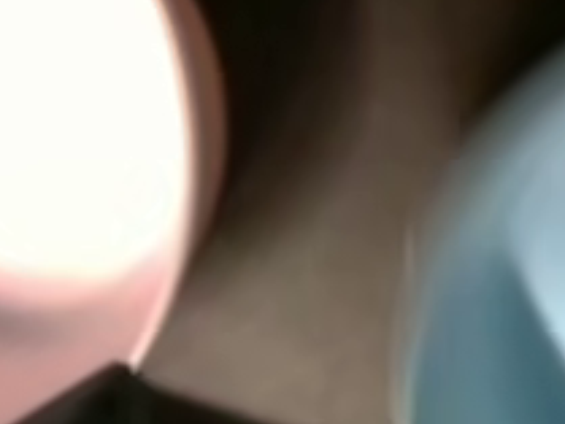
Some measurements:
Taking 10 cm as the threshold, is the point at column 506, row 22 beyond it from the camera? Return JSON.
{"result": true}
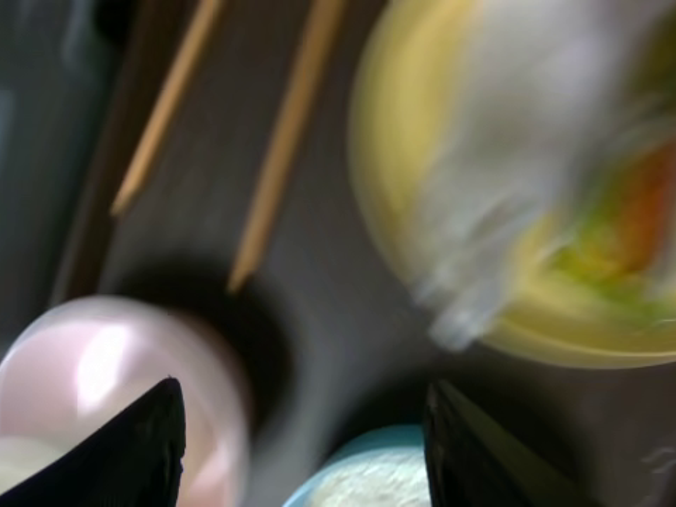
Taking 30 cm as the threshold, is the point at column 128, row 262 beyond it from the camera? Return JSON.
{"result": false}
